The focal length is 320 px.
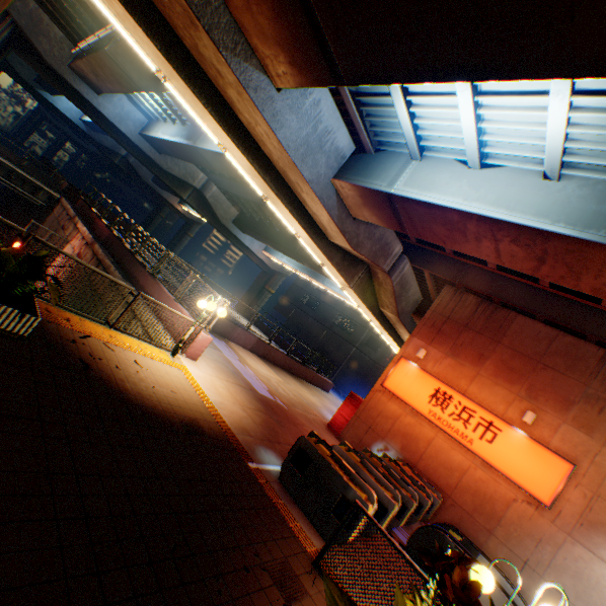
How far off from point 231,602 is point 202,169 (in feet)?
103

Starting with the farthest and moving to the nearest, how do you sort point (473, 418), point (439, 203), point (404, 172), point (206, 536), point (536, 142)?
point (473, 418) > point (404, 172) > point (439, 203) > point (536, 142) > point (206, 536)

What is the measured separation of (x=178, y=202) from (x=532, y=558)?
58686 millimetres

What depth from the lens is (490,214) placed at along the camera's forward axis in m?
7.59

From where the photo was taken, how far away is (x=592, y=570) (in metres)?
9.49

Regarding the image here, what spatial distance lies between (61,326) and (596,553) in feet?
50.6

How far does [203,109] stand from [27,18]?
68.5ft

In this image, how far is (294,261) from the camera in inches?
1356

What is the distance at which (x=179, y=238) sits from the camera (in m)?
59.2

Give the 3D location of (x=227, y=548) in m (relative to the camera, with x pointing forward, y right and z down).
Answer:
(4.32, -1.00, 3.24)

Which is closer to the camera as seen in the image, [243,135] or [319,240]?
[243,135]

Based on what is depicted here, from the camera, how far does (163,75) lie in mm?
8840

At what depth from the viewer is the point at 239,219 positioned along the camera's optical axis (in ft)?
110

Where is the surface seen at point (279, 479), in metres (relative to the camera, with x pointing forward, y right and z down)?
(7.11, -0.52, 3.84)

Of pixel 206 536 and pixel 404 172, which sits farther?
pixel 404 172

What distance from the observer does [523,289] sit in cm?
1377

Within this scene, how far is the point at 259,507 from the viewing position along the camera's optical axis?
5.68 m

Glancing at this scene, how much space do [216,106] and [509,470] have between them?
14.9 metres

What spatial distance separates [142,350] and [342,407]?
1008 centimetres

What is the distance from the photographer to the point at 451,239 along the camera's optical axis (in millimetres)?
9516

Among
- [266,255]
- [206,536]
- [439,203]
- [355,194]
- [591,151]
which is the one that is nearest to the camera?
[206,536]

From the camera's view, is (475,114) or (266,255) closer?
(475,114)

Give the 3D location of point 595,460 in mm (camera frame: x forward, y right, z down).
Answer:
(10428, 9338, 5026)
